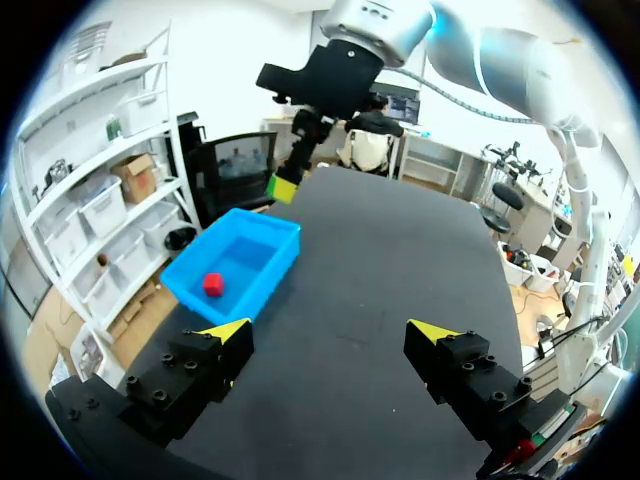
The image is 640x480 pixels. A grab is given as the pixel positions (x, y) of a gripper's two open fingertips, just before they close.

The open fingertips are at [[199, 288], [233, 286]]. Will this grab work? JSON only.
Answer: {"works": true}

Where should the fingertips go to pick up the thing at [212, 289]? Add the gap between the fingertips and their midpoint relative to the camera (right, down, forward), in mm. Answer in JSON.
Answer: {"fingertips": [[198, 285], [233, 295]], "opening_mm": 79, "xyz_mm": [-204, 82, 334]}

